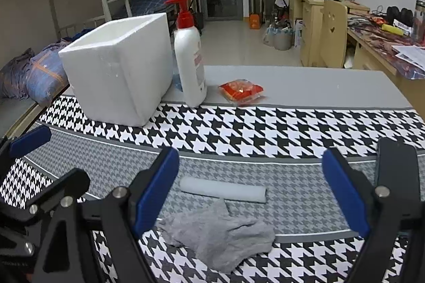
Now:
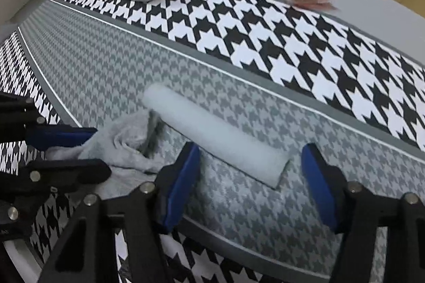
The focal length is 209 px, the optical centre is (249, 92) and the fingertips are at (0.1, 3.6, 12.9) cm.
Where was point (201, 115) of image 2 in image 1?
[217, 184]
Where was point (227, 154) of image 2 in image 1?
[237, 196]
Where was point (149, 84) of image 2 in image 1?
[179, 179]
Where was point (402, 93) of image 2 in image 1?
[319, 132]
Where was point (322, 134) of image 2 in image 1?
[278, 172]
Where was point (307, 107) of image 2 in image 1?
[265, 163]
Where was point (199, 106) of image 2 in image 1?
[211, 180]
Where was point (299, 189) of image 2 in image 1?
[277, 199]
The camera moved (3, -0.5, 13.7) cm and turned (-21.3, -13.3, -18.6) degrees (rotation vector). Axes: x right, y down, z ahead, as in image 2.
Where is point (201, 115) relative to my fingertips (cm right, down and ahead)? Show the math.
In image 1: (217, 184)
Lens distortion: too large to triangulate
Depth by eye ≈ 12.9 cm
Right of the camera = (x - centre x) · depth / focal length = (201 - 249) · 12.9 / 209 = -3.0 cm
Down from the camera = (y - centre y) · depth / focal length = (115 - 92) · 12.9 / 209 = 1.4 cm
Offset = (right, down, depth) - fingertips = (-3.0, 1.4, 12.9) - (0.1, 3.6, 12.9) = (-3.1, -2.2, 0.0) cm
Between the fingers? no
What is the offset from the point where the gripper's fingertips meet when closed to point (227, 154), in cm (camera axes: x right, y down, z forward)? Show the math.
In image 1: (237, 196)
Lens distortion: too large to triangulate
Depth by eye ≈ 11.9 cm
Right of the camera ≈ -1.3 cm
Down from the camera ≈ 3.7 cm
Offset = (right, down, depth) - fingertips = (-1.3, 3.7, 11.9) - (0.1, 3.6, 12.9) = (-1.4, 0.1, -1.0) cm
Between the fingers? yes
